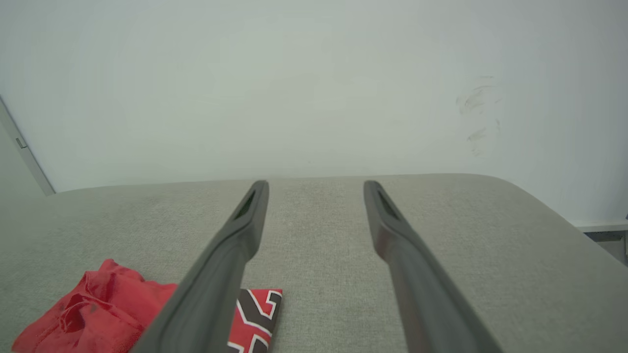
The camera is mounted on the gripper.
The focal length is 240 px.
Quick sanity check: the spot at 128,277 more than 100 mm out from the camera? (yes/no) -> yes
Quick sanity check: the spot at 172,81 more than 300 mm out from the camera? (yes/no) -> yes
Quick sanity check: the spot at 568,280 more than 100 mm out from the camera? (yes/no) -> yes
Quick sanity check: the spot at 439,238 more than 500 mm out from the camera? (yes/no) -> no
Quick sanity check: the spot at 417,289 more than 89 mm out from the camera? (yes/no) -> no
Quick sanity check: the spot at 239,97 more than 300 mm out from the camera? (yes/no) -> yes
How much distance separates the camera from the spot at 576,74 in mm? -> roughly 528 mm
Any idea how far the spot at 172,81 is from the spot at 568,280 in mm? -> roughly 840 mm
